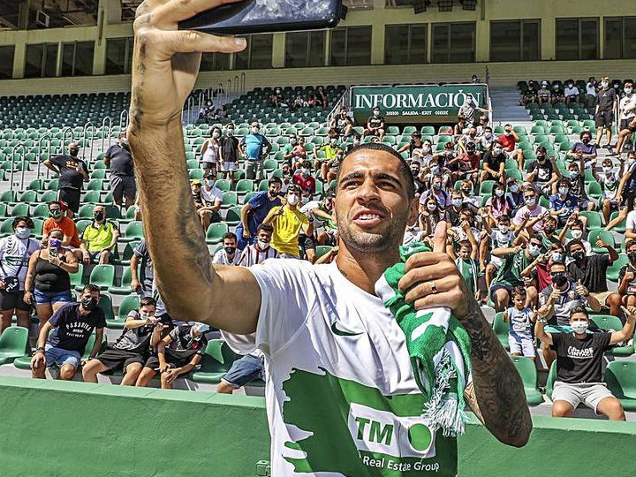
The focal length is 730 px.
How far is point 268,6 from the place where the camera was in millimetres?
1218

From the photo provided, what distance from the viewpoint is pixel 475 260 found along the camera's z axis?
8.71 m

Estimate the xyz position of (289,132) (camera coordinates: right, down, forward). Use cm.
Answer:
(-74, -274, 1905)

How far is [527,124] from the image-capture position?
68.3 ft

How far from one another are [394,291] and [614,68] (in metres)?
28.4

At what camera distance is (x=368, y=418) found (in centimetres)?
162

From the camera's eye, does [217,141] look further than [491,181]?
Yes

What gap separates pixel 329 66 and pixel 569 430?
2708cm

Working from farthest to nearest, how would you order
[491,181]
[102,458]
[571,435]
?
1. [491,181]
2. [102,458]
3. [571,435]

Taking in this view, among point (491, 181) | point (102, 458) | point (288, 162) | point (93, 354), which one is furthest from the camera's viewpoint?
point (288, 162)

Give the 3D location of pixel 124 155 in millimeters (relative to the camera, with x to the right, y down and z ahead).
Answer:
(-3046, -1319, 11665)

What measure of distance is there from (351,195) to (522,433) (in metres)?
0.76

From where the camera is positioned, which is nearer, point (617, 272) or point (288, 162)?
point (617, 272)

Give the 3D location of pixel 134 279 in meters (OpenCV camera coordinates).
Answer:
(-2.25, 0.50, 9.08)

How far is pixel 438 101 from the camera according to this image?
19.5 m

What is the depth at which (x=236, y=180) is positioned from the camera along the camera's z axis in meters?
14.2

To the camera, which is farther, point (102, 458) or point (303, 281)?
point (102, 458)

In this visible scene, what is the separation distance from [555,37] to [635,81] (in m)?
4.16

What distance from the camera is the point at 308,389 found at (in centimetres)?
167

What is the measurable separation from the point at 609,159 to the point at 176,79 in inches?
432

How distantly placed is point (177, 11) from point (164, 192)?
35 centimetres

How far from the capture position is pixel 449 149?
13615mm

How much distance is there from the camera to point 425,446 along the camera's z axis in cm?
162
